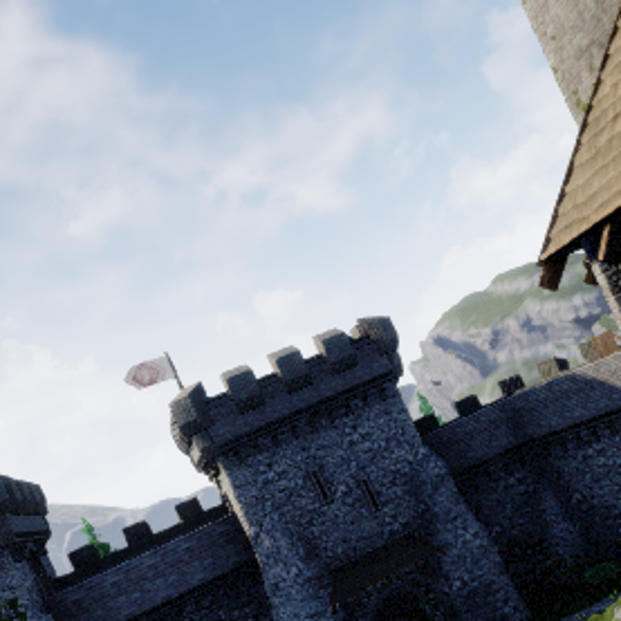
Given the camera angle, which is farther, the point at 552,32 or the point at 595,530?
the point at 595,530

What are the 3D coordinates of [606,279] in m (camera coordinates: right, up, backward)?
(4.50, 0.40, -10.67)

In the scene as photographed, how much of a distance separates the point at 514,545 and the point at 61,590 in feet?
79.9

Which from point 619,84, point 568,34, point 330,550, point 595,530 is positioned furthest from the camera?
point 595,530

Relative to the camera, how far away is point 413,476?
116ft

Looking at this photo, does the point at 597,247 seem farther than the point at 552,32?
No

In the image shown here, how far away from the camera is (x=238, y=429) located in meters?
34.3

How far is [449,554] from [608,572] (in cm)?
852

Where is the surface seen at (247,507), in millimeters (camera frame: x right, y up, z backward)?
(-2929, -9673, -33713)

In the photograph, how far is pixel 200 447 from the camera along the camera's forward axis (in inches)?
1339

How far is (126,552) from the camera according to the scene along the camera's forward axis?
3812 centimetres

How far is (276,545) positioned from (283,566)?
1.00 m

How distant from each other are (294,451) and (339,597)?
24.1 ft

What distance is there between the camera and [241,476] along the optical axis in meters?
34.1

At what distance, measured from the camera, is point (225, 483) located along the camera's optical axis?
35.1 metres

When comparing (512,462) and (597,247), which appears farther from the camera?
(512,462)

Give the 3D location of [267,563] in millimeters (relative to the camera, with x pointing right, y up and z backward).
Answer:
(-1969, -12220, -32928)

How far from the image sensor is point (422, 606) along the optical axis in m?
34.2

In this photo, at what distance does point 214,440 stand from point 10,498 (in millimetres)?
9719

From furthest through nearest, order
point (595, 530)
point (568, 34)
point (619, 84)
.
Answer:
1. point (595, 530)
2. point (568, 34)
3. point (619, 84)

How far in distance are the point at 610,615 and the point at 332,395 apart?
55.2 feet

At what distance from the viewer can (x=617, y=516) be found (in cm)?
3519

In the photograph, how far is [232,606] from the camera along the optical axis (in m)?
35.3
